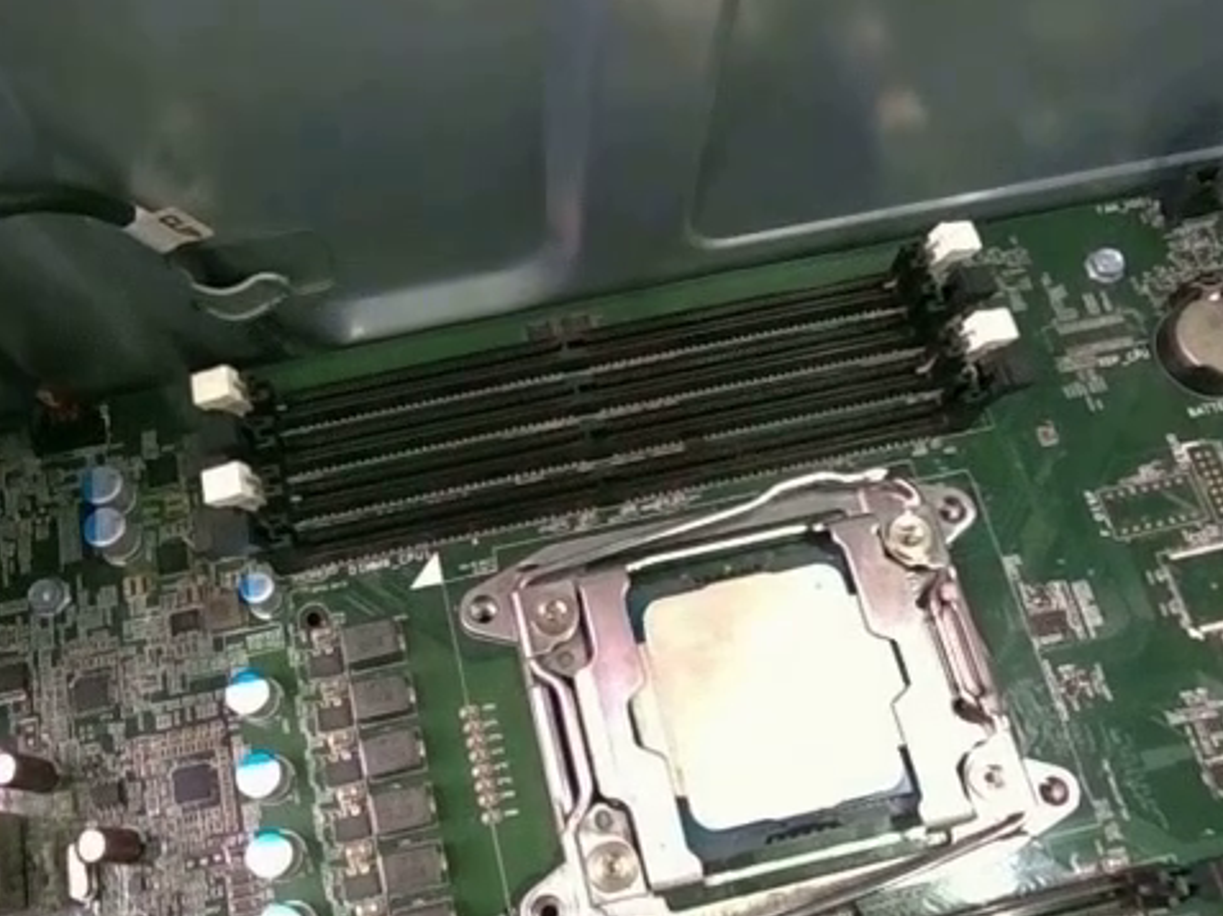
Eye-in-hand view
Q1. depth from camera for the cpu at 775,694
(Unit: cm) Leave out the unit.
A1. 18.5

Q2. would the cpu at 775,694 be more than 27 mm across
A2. yes

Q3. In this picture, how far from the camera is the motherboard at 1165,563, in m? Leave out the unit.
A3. 0.200

